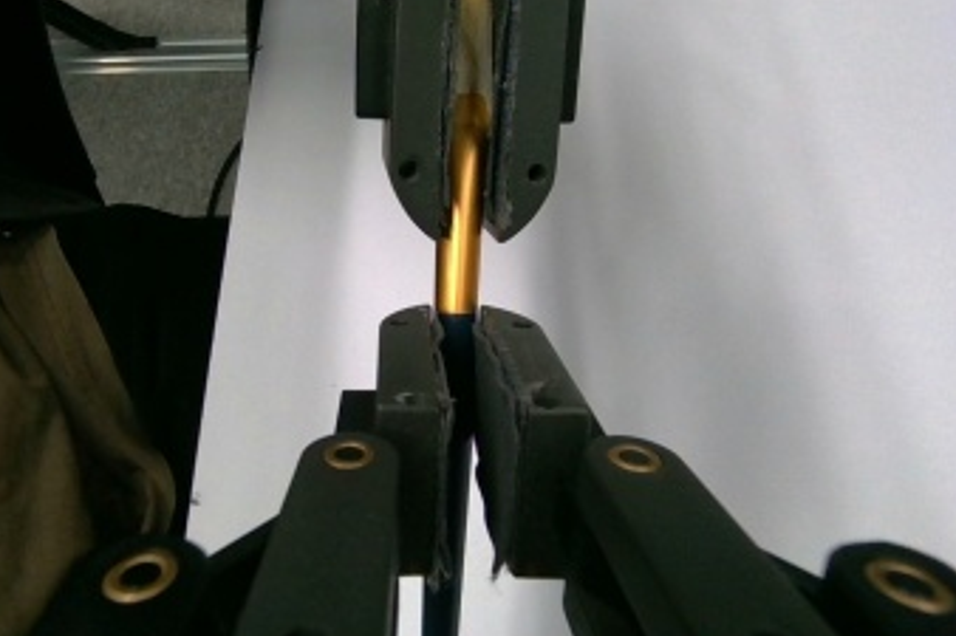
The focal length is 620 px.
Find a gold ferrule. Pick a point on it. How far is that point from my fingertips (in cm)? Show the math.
Where the fingertips would meet: at (441, 347), depth ≈ 11.2 cm
Gold ferrule: at (456, 250), depth ≈ 9.0 cm
Forward = object depth - fingertip depth = 9.0 - 11.2 = -2.2 cm
Right of the fingertips ≈ 0.1 cm
Down from the fingertips ≈ -1.5 cm
Straight-line distance = √(forward² + right² + down²) = √((-2.2)² + 0.1² + (-1.5)²) = 2.7 cm
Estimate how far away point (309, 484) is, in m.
0.063
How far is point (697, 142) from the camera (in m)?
0.245
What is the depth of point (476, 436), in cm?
8.7
